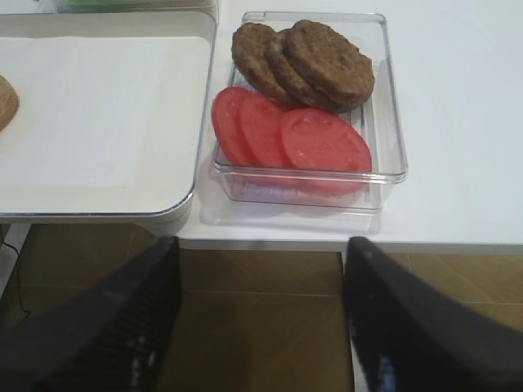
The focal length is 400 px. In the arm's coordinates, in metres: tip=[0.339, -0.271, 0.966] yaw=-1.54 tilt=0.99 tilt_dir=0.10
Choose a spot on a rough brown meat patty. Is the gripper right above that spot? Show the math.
Rough brown meat patty: at (335, 67)
Spot straight below the gripper: (288, 365)
Gap right in the picture ≈ 0.051 m
Gap up in the picture ≈ 0.223 m
Picture right, in the arm's axes = (cos(yaw), sin(yaw)) = (cos(-1.54), sin(-1.54)) = (0.031, -1.000)
Picture up, in the arm's axes = (-sin(yaw), cos(yaw)) = (1.000, 0.031)
Move = gap right × picture right + gap up × picture up = 0.051 × (0.031, -1.000) + 0.223 × (1.000, 0.031) = (0.225, -0.044) m
New position = tip + move = (0.339, -0.271) + (0.225, -0.044) = (0.564, -0.315) m
Distance to move = √(0.225² + (-0.044)²) = 0.229 m
Lined up (within 0.02 m)? 0.229 ≥ 0.02, so no
